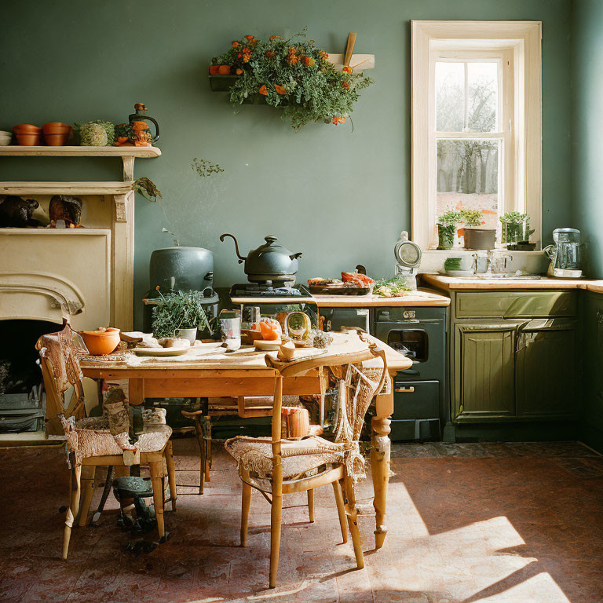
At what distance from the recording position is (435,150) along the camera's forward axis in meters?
4.59

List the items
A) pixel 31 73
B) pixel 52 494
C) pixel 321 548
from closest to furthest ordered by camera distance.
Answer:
pixel 321 548
pixel 52 494
pixel 31 73

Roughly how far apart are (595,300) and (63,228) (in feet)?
11.5

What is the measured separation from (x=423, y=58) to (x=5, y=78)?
293 centimetres

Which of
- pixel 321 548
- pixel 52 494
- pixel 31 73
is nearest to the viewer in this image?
pixel 321 548

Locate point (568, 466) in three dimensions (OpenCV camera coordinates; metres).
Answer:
(1.55, 0.96, 3.58)

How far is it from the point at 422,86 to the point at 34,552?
3740 mm

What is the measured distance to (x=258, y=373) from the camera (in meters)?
2.50

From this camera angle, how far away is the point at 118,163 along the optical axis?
4297 millimetres

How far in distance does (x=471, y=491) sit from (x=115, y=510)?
5.86 feet

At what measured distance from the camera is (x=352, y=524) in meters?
2.35

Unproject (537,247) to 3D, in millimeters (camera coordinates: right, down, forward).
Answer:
(1745, -398, 4555)

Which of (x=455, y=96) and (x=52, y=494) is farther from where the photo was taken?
(x=455, y=96)

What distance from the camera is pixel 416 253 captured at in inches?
170

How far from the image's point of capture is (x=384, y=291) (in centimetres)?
405

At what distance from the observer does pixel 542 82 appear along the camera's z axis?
14.7ft

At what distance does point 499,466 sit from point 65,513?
2.36 m

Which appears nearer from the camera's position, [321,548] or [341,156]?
[321,548]

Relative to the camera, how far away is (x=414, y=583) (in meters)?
2.29

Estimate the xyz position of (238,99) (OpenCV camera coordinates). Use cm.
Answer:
(-44, -140, 427)

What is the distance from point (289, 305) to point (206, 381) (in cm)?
121

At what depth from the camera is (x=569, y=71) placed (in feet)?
14.8
